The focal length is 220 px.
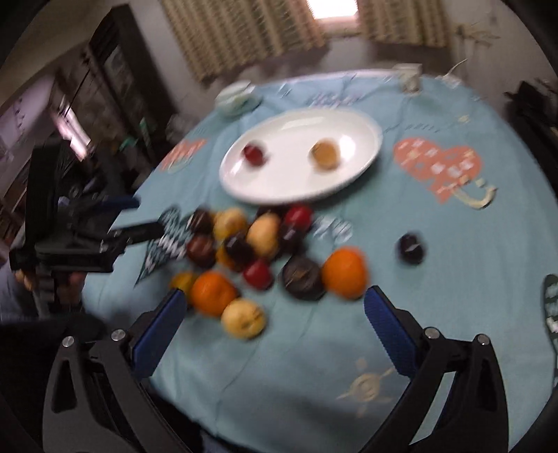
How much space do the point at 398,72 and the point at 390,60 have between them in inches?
26.97

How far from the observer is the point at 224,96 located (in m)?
0.52

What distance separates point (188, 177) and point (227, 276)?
27.3 centimetres

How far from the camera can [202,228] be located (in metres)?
0.26

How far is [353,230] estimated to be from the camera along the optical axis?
0.741 ft

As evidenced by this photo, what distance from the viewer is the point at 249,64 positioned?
40.49 inches

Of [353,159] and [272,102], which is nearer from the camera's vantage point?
[353,159]

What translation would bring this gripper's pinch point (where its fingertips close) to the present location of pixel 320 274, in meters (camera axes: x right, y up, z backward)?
(0.038, -0.005, -0.056)

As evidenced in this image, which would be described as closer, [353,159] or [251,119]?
[353,159]

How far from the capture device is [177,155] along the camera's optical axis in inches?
20.28

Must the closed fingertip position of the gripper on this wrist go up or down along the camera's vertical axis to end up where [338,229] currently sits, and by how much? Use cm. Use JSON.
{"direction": "up", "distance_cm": 3.5}

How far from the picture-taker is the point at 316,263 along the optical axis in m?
0.19

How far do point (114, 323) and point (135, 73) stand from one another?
1.71m

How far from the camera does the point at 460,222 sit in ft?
0.59

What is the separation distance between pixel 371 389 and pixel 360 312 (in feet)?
0.24

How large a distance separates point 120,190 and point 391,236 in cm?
230.8

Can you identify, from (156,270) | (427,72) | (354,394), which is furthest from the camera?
(427,72)

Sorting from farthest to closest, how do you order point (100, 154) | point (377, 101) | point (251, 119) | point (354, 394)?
point (100, 154)
point (251, 119)
point (377, 101)
point (354, 394)

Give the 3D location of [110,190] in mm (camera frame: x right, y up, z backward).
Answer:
(-1708, 381, -1696)

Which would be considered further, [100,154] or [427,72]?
[100,154]

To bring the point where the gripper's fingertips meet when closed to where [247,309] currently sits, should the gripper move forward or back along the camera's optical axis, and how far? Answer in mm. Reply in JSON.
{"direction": "forward", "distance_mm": 48}

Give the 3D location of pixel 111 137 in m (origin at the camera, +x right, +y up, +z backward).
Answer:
(-1.788, 0.985, -1.661)

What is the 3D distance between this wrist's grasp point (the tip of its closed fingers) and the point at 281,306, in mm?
80

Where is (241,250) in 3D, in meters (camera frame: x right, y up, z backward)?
(-0.031, -0.020, -0.193)

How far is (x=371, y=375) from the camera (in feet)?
0.43

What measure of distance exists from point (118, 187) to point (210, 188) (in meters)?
2.02

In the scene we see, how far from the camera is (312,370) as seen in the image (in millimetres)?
150
